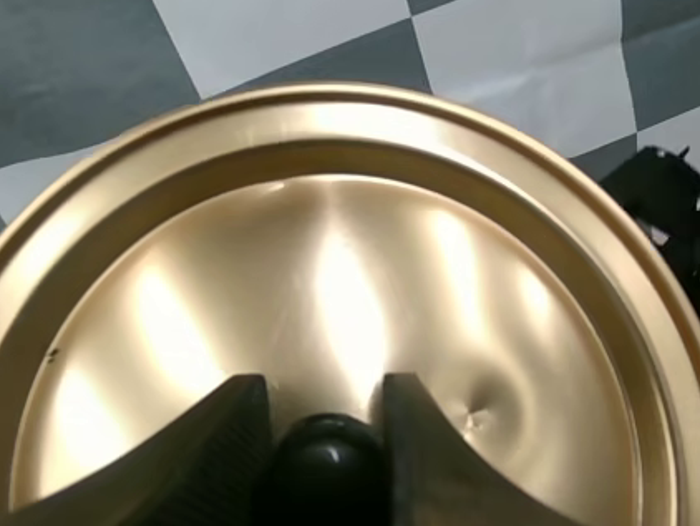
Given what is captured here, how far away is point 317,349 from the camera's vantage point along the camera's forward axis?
14.7 centimetres

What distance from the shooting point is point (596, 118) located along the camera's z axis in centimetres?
51.4

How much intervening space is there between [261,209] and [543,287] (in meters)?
0.068

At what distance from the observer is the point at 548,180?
0.465 ft

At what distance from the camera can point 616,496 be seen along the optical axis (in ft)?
0.464

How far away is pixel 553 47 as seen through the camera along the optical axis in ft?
1.573

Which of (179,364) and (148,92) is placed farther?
(148,92)

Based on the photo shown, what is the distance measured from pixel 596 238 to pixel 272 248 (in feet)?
0.239

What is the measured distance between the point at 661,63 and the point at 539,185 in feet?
1.430

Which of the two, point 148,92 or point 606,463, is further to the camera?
point 148,92

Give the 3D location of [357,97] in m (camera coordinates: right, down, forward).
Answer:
(0.002, -0.037, 0.144)

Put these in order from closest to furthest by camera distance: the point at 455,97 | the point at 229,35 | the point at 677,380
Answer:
the point at 677,380
the point at 229,35
the point at 455,97

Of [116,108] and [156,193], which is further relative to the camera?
[116,108]

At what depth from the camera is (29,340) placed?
0.481 feet

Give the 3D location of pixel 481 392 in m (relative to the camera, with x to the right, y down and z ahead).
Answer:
(0.030, 0.029, 0.147)

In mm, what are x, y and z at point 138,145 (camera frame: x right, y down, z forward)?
(-47, -27, 147)

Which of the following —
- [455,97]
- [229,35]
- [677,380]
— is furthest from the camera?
[455,97]

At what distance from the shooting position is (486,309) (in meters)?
0.148

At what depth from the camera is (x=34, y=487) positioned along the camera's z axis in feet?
0.481

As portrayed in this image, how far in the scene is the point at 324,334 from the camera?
5.81 inches

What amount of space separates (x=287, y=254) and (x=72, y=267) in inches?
1.87

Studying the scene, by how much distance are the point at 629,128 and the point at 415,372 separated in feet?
1.496

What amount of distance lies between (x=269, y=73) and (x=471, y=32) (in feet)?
0.494
